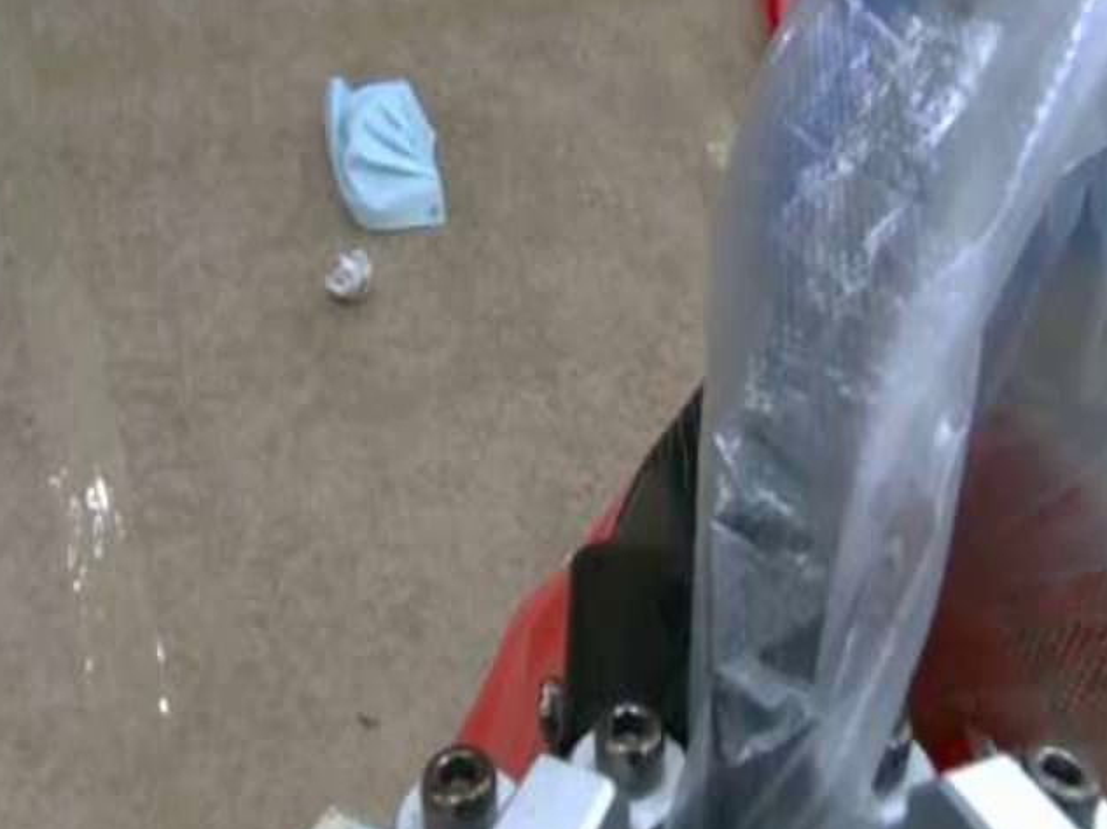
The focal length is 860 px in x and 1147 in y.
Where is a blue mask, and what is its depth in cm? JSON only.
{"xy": [382, 156], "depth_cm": 64.4}
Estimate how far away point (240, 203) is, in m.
0.63
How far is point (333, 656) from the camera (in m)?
0.50
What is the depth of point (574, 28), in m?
0.81
